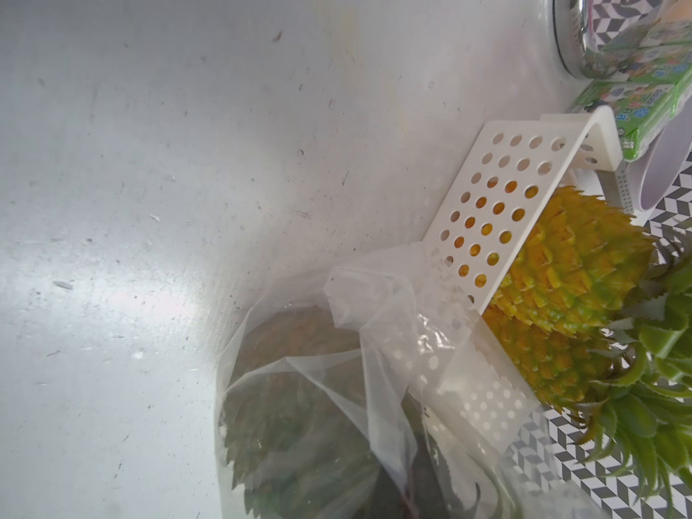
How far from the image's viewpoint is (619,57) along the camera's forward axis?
0.236 metres

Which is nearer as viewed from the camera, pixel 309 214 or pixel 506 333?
pixel 309 214

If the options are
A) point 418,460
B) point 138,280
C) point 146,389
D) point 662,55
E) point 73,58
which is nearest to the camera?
point 418,460

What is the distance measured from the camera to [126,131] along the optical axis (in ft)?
0.442

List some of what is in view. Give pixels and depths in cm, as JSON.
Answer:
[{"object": "basket", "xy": [491, 202], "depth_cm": 18.9}]

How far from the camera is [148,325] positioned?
0.166 m

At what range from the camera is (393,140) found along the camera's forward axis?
0.190 metres

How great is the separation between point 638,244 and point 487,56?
15.1 cm

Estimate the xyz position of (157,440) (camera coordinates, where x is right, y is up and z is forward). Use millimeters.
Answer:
(-115, -105, 192)

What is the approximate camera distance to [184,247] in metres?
0.160

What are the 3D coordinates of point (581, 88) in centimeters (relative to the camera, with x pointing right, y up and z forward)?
(22.6, 15.4, 25.6)

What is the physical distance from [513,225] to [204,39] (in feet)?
0.592

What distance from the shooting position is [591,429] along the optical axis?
20.3 cm

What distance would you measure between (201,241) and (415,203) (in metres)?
0.142

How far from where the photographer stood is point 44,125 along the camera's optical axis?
125mm

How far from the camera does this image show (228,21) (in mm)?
135

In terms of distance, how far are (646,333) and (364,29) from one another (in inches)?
8.76

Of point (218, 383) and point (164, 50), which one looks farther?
point (218, 383)
